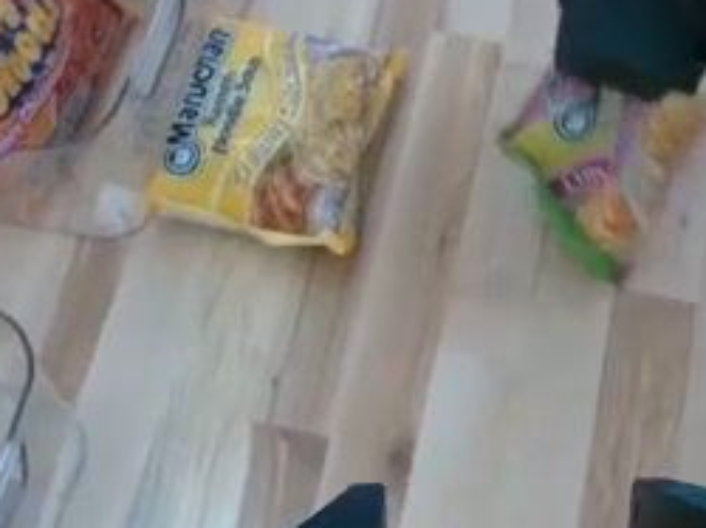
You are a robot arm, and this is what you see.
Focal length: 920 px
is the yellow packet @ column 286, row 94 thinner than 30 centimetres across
Yes.

